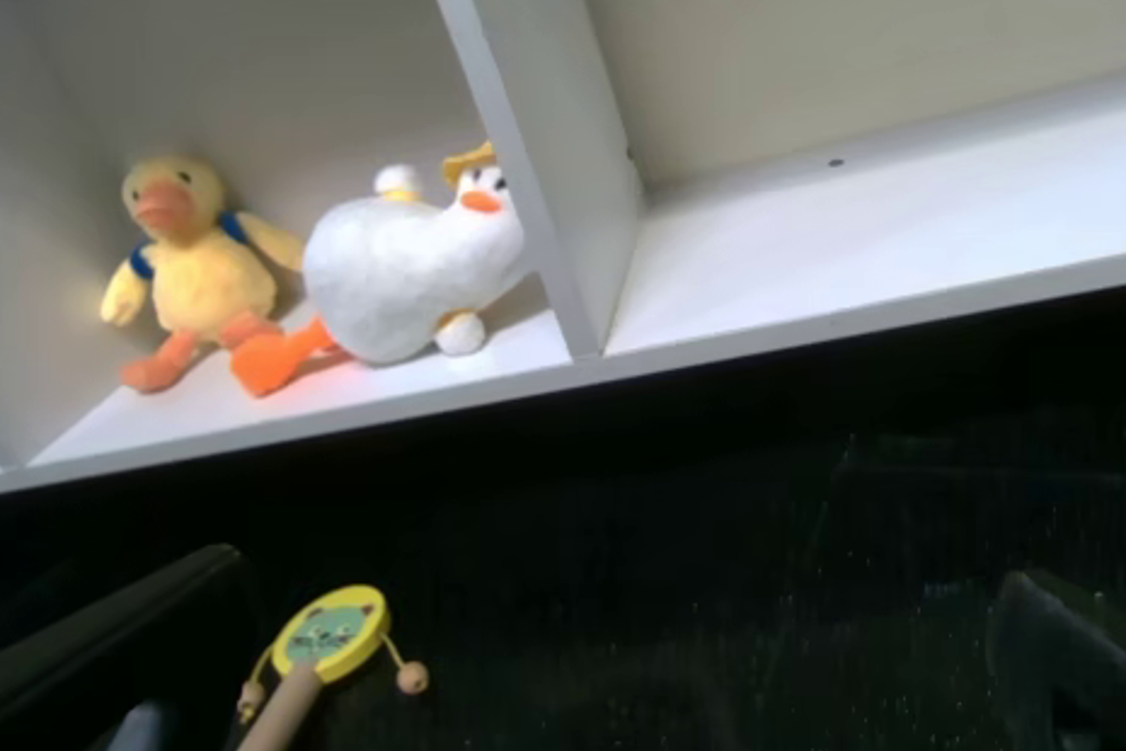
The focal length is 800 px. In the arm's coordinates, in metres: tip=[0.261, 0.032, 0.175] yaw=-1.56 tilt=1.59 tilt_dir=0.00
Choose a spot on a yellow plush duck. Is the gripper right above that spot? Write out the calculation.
Yellow plush duck: at (214, 284)
Spot straight below the gripper: below the image
Gap right in the image ≈ -0.264 m
Gap up in the image ≈ 0.327 m
Image right, in the arm's axes = (cos(yaw), sin(yaw)) = (cos(-1.56), sin(-1.56)) = (0.011, -1.000)
Image up, in the arm's axes = (-sin(yaw), cos(yaw)) = (1.000, 0.011)
Move = gap right × image right + gap up × image up = -0.264 × (0.011, -1.000) + 0.327 × (1.000, 0.011) = (0.324, 0.268) m
New position = tip + move = (0.261, 0.032) + (0.324, 0.268) = (0.585, 0.300) m
Distance to move = √(0.324² + 0.268²) = 0.420 m
Lined up (within 0.02 m)? 0.420 ≥ 0.02, so no
